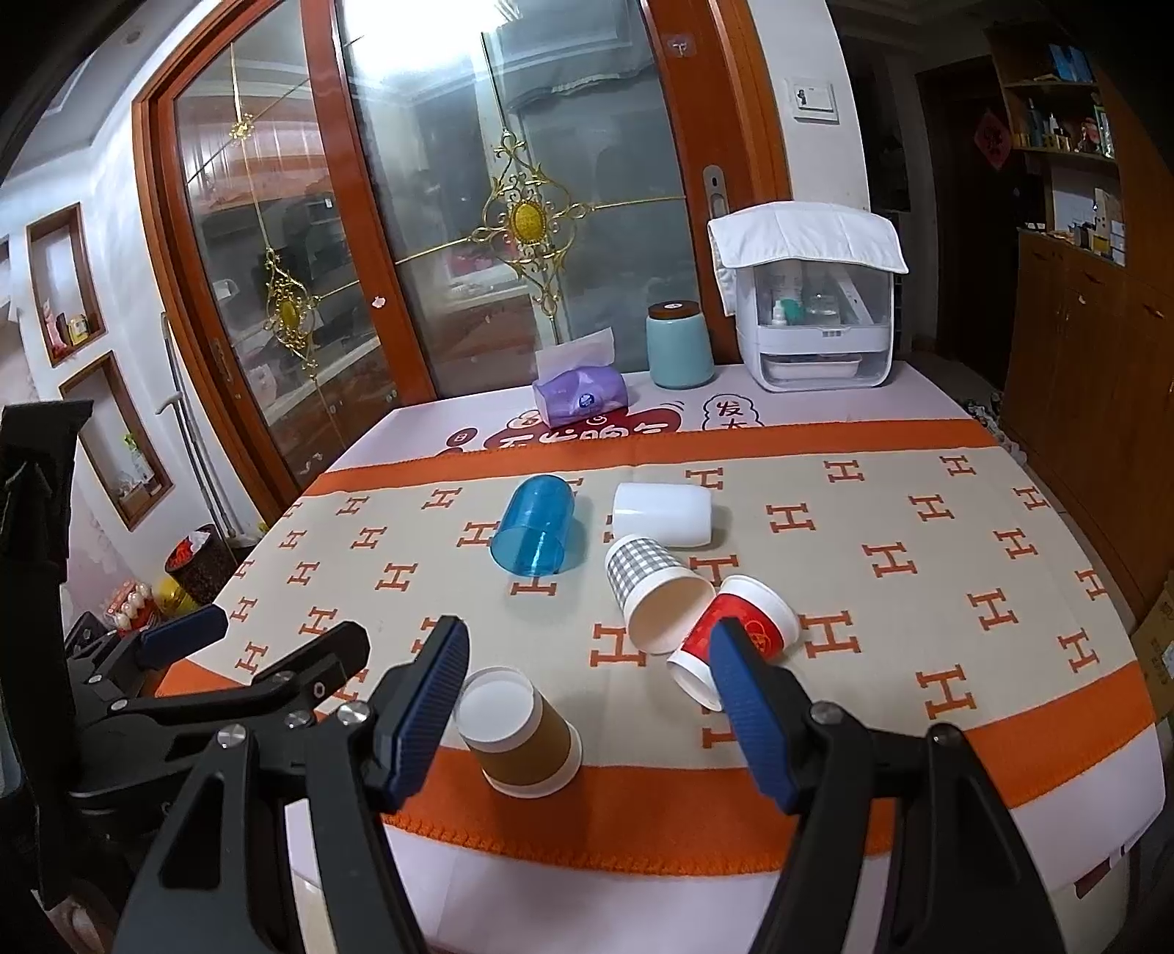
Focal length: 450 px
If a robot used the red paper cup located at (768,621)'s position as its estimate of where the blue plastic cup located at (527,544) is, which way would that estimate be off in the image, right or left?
right
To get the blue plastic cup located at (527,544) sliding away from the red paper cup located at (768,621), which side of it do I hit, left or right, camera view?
right
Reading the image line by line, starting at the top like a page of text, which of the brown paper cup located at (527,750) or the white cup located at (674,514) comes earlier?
the white cup
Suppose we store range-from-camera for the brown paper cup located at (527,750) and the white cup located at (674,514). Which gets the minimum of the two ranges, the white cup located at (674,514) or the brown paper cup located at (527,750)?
the brown paper cup
